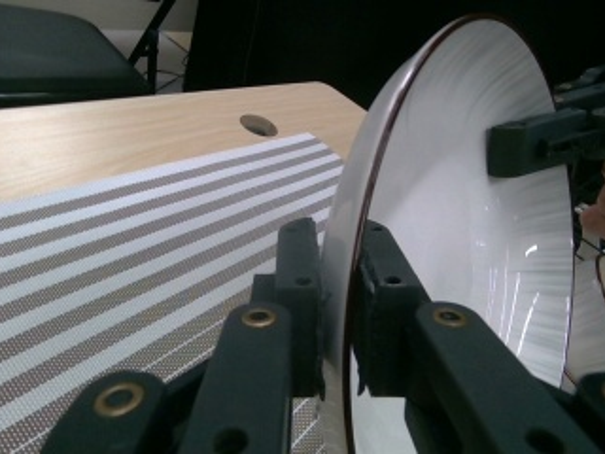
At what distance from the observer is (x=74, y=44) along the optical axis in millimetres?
942

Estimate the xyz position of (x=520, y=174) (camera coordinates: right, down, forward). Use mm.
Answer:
(93, -22, 178)

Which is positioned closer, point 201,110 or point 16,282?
point 16,282

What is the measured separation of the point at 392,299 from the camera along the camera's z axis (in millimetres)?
75

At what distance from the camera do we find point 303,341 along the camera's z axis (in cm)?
7.8

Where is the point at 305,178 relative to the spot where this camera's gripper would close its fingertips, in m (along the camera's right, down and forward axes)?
(-0.004, -0.061, 0.344)

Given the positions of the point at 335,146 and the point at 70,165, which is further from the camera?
the point at 335,146

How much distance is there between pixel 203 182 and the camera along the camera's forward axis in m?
0.383

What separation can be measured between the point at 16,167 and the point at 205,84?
1.368 meters

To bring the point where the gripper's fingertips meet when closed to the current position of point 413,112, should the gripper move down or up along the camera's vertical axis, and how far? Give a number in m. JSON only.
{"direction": "up", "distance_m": 0.048}

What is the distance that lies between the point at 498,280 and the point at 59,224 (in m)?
0.283

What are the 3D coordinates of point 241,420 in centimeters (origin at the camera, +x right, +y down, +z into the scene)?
(-0.8, 2.4, 4.9)

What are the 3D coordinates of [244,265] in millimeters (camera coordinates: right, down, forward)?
(-46, 31, 327)

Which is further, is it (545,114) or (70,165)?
(70,165)

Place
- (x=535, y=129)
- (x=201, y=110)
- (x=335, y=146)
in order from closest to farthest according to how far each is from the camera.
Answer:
(x=535, y=129) < (x=201, y=110) < (x=335, y=146)

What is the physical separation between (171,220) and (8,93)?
668 millimetres

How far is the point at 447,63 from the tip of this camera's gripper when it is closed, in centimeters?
7.9

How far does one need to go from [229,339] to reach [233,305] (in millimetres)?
237

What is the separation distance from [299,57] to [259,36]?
0.195m

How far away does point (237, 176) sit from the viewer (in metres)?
0.411

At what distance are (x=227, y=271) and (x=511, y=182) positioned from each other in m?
0.205

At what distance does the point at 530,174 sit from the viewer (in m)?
0.194

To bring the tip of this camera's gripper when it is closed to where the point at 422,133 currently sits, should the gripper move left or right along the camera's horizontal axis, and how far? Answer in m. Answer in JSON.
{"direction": "right", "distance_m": 0.039}

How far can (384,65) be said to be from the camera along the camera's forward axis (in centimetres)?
127.8

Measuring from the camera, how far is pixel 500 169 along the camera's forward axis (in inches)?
7.12

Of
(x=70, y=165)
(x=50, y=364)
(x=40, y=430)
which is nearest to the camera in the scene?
(x=40, y=430)

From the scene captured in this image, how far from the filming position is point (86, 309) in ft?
0.816
